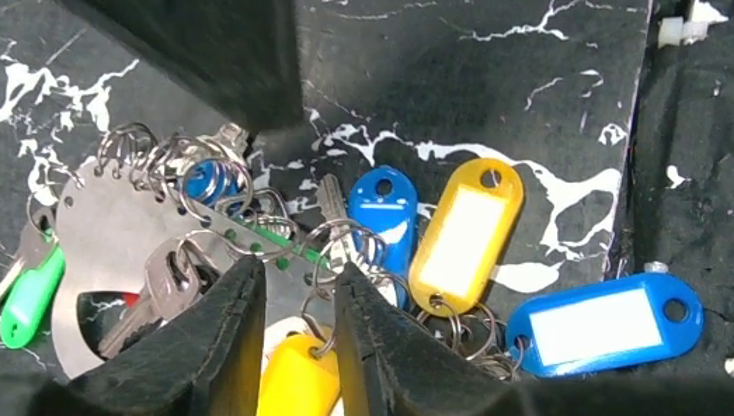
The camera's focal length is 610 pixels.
<question>How far away does the spot seen at 30,293 sit from the point where this was shot?</question>
<answer>8.6in.</answer>
<question>I'd like the distance from the camera to the bare silver key seen at 157,290.</question>
<answer>7.6in.</answer>
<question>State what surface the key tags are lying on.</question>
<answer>A black surface with white marbling</answer>
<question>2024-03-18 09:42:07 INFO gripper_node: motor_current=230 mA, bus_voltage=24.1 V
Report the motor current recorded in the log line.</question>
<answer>230 mA</answer>
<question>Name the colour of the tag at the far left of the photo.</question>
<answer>Bright green</answer>
<question>What distance is the spot at 237,159 from the camera at?</question>
<answer>8.1in.</answer>
<question>Taking 4in as the threshold, is the spot at 171,408 beyond it from the camera? (Y/N)</question>
<answer>N.</answer>
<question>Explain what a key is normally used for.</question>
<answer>A key is normally used to open or close a lock.</answer>
